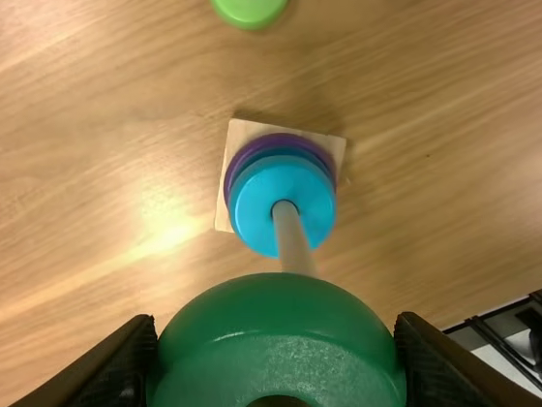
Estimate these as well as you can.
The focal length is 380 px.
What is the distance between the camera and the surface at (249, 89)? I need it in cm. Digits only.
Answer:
27.2
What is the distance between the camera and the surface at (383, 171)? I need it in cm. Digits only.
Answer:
29.5
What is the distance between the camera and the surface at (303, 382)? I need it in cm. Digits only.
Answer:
7.4
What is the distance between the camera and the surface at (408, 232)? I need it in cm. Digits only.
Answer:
31.2
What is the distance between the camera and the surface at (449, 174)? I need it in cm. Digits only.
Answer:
29.9
